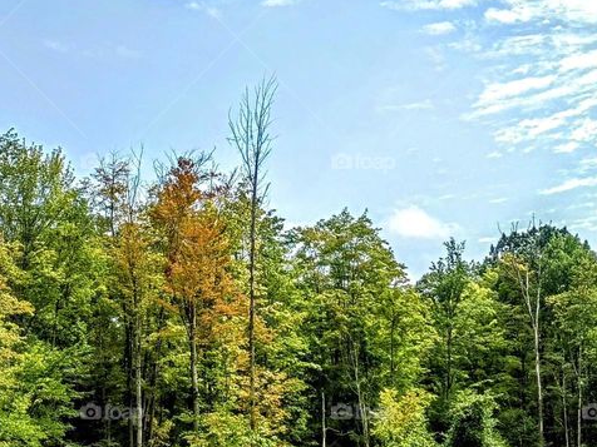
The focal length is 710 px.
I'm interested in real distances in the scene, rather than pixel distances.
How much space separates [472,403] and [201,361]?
1240 centimetres

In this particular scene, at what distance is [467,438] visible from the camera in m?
30.7

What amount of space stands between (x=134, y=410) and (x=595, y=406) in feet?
70.6

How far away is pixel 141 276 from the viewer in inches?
989

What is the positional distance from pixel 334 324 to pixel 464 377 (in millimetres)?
8831

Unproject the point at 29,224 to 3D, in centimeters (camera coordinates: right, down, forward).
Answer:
(-1138, 9, 3110)

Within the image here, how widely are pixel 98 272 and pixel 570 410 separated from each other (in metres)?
24.0

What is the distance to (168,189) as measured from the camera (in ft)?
77.8

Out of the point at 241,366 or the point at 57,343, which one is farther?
the point at 57,343

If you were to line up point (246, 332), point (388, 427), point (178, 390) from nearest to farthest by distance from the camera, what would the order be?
point (388, 427) → point (246, 332) → point (178, 390)

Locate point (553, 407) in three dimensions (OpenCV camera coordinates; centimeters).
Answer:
(1303, 942, 3554)

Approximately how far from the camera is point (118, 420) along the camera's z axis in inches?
1185

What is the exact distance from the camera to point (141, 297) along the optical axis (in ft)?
83.7

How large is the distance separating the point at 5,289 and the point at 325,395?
13.7 m

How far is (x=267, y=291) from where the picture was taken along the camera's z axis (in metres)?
28.9

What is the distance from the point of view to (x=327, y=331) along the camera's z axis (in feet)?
98.6

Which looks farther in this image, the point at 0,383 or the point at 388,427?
the point at 0,383

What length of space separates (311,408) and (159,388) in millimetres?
6863

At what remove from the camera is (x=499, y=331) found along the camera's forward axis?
3515 cm

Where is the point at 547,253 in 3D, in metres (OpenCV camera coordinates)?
(13.23, 1.62, 37.21)

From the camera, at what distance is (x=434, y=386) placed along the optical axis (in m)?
34.7

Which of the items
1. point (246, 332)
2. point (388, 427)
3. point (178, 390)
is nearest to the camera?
point (388, 427)

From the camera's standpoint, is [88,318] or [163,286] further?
[88,318]
